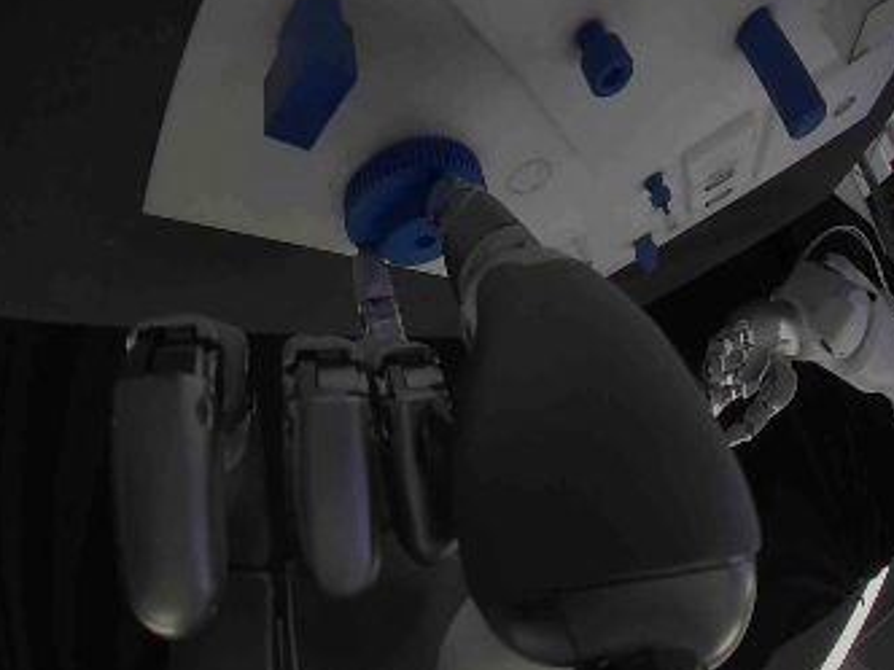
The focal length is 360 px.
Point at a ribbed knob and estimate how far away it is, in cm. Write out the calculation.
Pixel: (402, 184)
Edge pixels: (371, 251), (445, 138)
Span in pixels = sqrt((445 - 371)^2 + (251 - 138)^2) = 135 px
Actual span: about 4.9 cm
Depth = focal length * actual span / span in pixels = 360 * 4.9 / 135 = 13.1 cm
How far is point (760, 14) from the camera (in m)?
0.085
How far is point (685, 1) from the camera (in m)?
0.082
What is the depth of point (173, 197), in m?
0.101
